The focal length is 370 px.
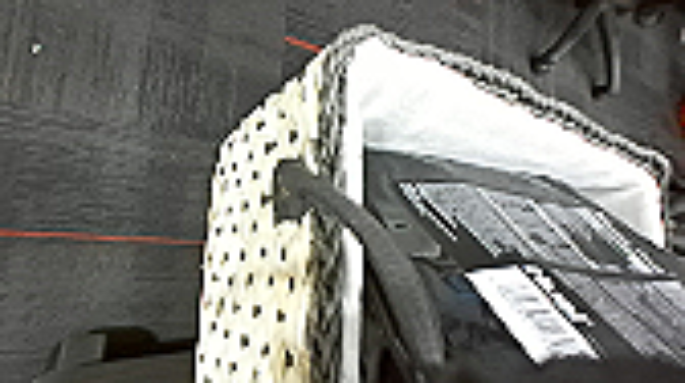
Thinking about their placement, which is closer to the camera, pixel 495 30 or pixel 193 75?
pixel 193 75

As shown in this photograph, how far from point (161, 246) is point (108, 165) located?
161mm

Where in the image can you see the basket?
(271, 254)

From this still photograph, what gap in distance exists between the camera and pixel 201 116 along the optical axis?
68.3 centimetres

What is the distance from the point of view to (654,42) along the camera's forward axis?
174.6cm

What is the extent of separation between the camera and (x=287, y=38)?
778 millimetres

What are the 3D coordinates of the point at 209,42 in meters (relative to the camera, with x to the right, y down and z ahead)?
(-0.244, -0.303, 0.695)

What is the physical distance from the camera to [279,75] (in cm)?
76.5

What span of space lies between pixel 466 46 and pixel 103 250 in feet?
3.407

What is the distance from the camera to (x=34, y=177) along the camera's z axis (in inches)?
21.76

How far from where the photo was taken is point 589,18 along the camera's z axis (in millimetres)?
1156

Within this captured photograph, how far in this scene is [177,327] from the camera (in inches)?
25.53

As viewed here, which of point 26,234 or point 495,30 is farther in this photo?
point 495,30

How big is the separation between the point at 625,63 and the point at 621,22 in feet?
0.580

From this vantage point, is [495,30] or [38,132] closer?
[38,132]

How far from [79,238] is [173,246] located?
140mm

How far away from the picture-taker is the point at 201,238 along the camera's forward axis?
0.672 metres

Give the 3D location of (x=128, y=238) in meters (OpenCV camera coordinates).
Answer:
(-0.353, 0.062, 0.614)
